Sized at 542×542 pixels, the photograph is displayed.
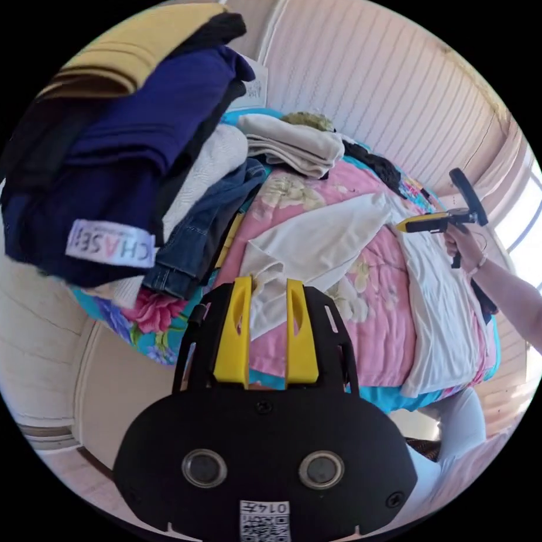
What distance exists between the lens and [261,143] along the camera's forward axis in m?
0.403

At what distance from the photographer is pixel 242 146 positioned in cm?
24.3

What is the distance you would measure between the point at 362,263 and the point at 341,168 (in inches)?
19.07

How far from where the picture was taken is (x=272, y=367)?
202 mm

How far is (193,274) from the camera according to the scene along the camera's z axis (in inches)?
7.71

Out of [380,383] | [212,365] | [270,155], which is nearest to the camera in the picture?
[212,365]

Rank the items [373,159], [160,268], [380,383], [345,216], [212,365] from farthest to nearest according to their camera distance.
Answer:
1. [373,159]
2. [345,216]
3. [380,383]
4. [160,268]
5. [212,365]

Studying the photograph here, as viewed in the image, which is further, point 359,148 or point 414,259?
point 359,148

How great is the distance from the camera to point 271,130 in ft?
1.228

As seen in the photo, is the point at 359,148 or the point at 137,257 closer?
the point at 137,257

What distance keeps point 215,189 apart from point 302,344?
229mm

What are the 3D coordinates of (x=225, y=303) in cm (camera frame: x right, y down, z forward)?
(-2.7, 1.9, 9.2)

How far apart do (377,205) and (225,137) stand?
498mm

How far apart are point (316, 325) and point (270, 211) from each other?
27.2 cm

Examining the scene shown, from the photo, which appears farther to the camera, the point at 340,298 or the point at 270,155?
the point at 270,155

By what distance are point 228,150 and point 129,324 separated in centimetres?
32.9

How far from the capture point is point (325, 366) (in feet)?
0.204

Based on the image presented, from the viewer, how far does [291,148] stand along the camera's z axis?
40.3cm

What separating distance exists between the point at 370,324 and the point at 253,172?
13.57 inches

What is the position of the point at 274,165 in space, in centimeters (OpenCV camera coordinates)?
(1.1, -32.8, 45.7)

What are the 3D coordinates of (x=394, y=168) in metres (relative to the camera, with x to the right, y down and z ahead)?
(0.859, -0.722, 0.824)

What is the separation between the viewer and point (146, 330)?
0.708ft

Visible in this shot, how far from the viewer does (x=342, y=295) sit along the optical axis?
0.814ft
